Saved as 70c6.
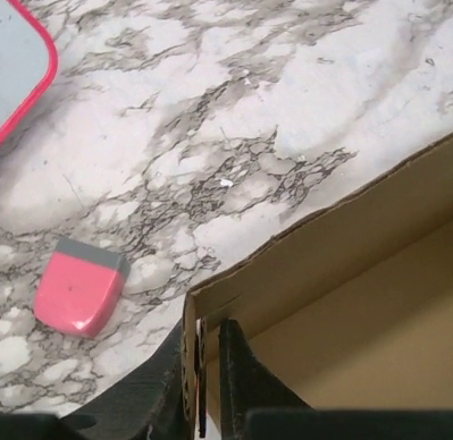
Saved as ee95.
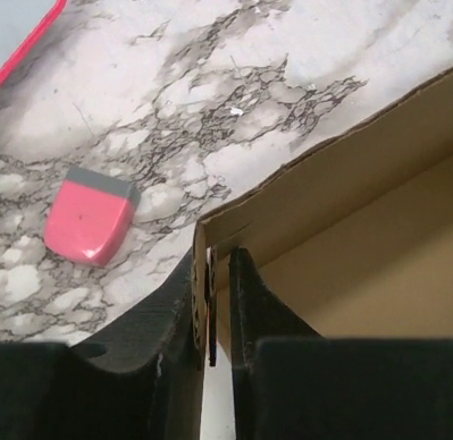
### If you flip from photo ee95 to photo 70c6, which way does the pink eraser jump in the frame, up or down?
down

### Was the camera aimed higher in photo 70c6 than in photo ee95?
yes

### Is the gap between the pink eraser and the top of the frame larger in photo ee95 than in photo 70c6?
no

